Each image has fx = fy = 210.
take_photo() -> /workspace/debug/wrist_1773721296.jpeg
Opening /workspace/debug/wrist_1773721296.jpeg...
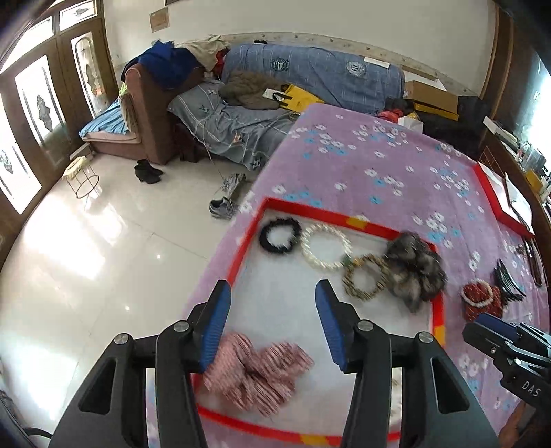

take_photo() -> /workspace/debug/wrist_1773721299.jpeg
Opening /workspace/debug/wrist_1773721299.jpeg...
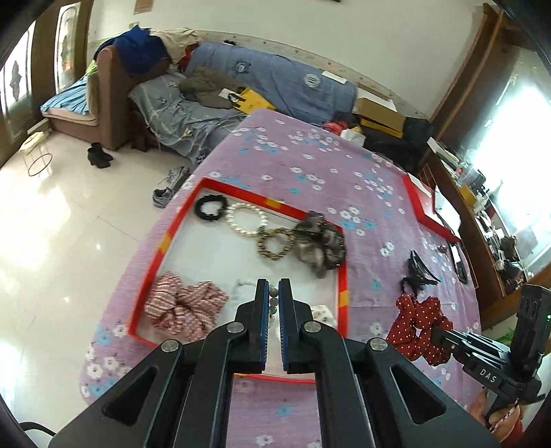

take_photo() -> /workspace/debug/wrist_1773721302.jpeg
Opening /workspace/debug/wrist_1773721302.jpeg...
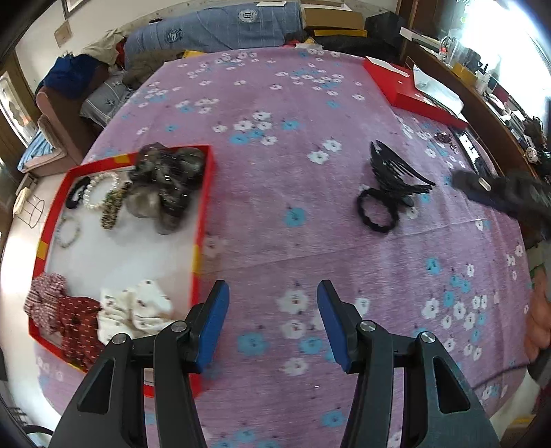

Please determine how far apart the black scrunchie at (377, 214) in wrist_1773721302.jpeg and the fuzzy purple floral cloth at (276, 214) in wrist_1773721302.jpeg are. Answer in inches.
4.6 inches
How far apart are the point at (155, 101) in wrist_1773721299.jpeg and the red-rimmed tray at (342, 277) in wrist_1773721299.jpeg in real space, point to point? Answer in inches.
61.3 inches
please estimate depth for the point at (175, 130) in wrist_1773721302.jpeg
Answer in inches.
11.0 inches
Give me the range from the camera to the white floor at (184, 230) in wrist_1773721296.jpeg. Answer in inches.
48.2 inches
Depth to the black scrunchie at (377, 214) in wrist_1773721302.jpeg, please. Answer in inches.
8.7 inches
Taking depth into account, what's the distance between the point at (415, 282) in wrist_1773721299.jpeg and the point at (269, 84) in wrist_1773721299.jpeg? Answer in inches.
63.1 inches
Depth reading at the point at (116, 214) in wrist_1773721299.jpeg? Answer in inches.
41.6 inches
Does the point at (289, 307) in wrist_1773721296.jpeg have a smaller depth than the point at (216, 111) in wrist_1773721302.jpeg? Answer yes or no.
yes
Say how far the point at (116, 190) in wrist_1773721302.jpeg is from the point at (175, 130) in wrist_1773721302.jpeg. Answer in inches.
5.2 inches
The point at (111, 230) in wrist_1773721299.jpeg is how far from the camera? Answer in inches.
39.2 inches
